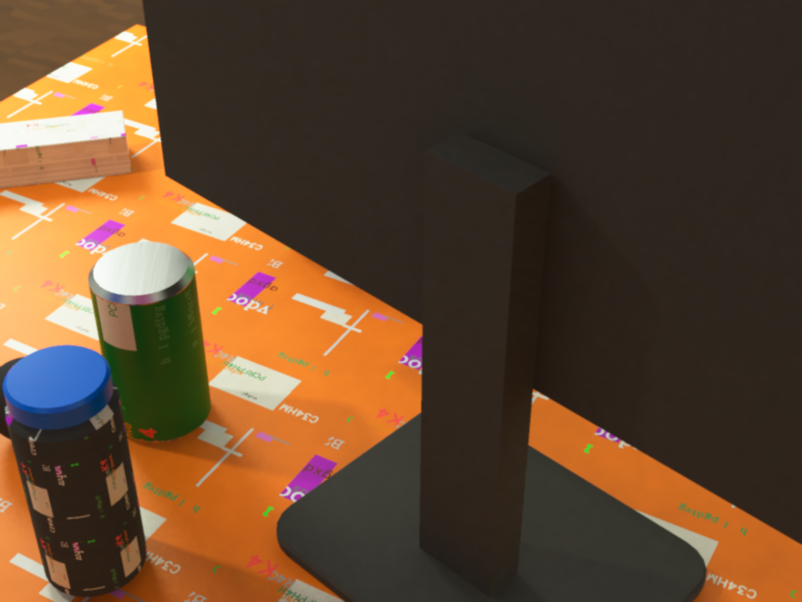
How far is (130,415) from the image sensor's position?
0.81m

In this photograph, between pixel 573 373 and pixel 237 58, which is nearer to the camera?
pixel 573 373

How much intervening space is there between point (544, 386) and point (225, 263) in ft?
1.39

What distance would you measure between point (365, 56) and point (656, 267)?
184mm

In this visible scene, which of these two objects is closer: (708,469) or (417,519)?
(708,469)

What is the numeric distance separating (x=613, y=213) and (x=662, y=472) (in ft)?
1.00

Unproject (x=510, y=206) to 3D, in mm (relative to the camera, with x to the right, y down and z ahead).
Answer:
(49, -42, 555)

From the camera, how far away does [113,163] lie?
3.587 feet

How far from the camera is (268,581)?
732 mm

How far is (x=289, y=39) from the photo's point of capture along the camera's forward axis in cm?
65.7

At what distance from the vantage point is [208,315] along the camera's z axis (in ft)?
3.08

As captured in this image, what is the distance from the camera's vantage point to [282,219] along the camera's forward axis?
73.7cm

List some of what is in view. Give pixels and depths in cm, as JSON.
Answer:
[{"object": "jar", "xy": [75, 469], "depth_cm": 65.7}]

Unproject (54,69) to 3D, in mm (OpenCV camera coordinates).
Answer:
(-890, -593, 3195)

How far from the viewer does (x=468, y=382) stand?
634 mm

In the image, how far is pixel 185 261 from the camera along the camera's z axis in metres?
0.78

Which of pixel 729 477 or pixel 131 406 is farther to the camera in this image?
pixel 131 406
